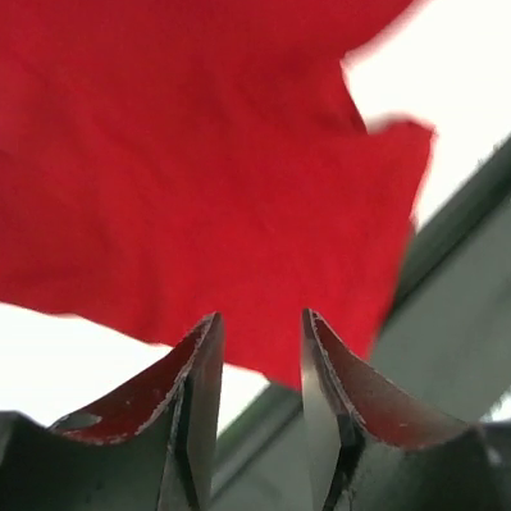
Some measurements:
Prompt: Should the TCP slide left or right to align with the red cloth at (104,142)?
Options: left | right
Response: left

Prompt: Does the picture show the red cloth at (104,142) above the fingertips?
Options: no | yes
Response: yes

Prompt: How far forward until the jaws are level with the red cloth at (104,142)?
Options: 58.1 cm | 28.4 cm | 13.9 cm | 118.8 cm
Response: 13.9 cm

